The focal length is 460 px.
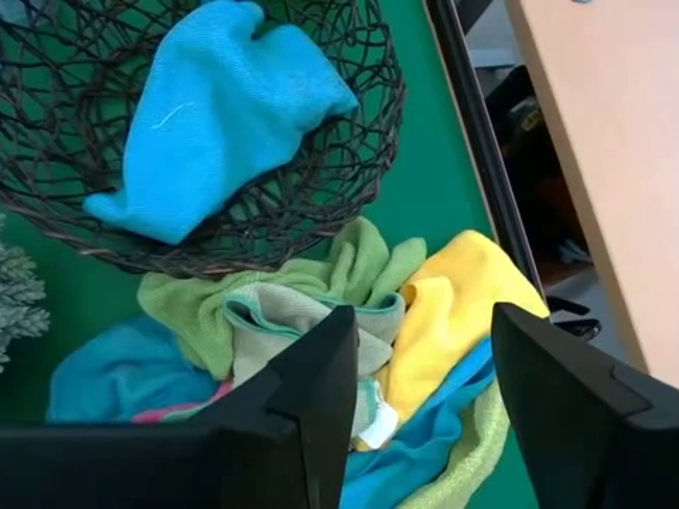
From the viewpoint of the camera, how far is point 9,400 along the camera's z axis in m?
0.353

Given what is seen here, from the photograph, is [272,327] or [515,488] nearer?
[272,327]

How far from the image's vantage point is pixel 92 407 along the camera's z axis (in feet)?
1.150

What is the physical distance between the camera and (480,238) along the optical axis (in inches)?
16.87

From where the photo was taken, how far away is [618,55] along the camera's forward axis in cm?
57.3

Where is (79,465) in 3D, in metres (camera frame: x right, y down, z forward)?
(-0.020, 0.016, 0.037)

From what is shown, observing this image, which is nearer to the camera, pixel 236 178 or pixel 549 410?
pixel 549 410

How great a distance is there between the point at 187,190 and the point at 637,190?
20.11 inches

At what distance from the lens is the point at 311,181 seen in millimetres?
427

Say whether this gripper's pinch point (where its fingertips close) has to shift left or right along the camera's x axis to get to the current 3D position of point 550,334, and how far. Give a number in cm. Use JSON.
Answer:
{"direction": "right", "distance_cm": 1.9}

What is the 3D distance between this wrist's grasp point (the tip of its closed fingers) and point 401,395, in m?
0.275

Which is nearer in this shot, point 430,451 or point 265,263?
point 265,263

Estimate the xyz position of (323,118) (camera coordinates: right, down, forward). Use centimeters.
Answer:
(-1.3, -12.0, 40.7)

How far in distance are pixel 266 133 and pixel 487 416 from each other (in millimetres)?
301

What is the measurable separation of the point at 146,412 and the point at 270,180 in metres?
0.219

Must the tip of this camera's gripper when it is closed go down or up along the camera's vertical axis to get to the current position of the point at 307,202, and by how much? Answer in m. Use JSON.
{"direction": "up", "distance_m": 0.064}

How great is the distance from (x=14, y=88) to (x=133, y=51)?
10.9cm

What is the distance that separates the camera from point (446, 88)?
0.515 meters

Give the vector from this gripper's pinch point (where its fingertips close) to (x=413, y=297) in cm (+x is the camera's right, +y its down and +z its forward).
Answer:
(4.1, 1.7, 26.4)

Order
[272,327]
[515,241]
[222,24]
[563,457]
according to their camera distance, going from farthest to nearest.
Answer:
[515,241]
[222,24]
[272,327]
[563,457]

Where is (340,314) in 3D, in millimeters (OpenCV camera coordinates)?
(0, 13, 100)

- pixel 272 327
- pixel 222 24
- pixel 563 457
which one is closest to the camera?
pixel 563 457

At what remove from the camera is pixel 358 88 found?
1.371 ft

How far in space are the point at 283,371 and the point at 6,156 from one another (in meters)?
0.351

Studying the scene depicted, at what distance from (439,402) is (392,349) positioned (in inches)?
2.39

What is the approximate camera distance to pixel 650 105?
568 mm

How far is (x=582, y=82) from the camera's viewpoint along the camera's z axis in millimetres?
546
